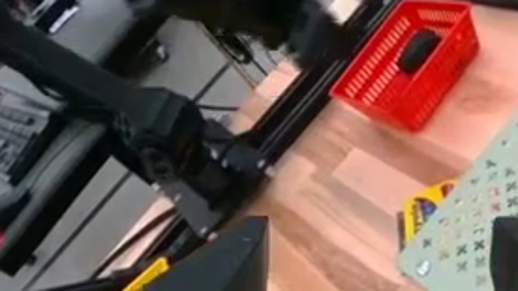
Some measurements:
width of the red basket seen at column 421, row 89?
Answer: 6.3 in.
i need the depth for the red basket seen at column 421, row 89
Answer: 24.9 in.
